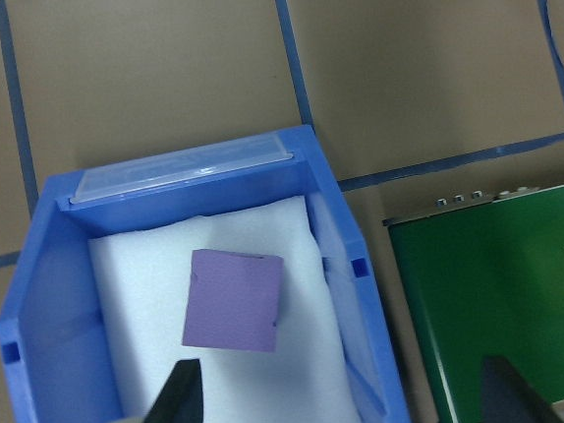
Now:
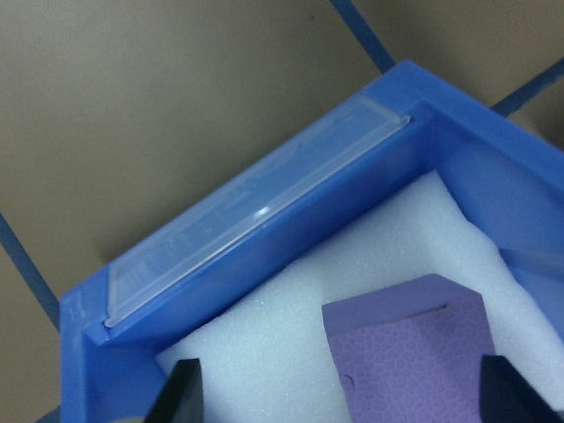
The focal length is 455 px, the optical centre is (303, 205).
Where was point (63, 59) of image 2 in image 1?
[108, 34]
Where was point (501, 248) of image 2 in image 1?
[323, 257]
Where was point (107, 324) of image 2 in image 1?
[71, 200]
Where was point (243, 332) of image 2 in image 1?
[148, 245]
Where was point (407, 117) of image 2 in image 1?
[291, 155]
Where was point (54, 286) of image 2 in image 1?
[37, 173]
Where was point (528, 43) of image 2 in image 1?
[397, 148]
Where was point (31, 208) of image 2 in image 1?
[45, 117]
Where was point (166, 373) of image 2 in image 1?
[90, 253]
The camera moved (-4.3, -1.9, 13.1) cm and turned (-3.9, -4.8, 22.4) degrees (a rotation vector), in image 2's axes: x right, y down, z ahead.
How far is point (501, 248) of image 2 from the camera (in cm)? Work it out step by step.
Same point in image 1: (323, 257)
Lens distortion: small
Without the rotation = (323, 257) rotated by (3.9, 4.8, -22.4) degrees = (373, 208)
Disparity in x = 373 - 501 = -128 px
Pixels from centre = 373 - 303 = 70 px
Depth = (focal length × move right - pixels from centre × move ahead) / disparity = (455 × (-4.3) - 70 × 13.1) / (-128) = (-1956.5 - 917) / (-128) = -2873.5 / (-128) = 22.4 cm
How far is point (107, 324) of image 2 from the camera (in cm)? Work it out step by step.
Same point in image 1: (71, 200)
Lens distortion: small
Without the rotation = (71, 200) rotated by (3.9, 4.8, -22.4) degrees = (126, 249)
Disparity in y = 249 - 324 = -75 px
Pixels from centre = 249 - 205 = 44 px
Depth = (focal length × move down - pixels from centre × move ahead) / disparity = (455 × (-1.9) - 44 × 13.1) / (-75) = (-864.5 - 576.4) / (-75) = -1440.9 / (-75) = 19.2 cm
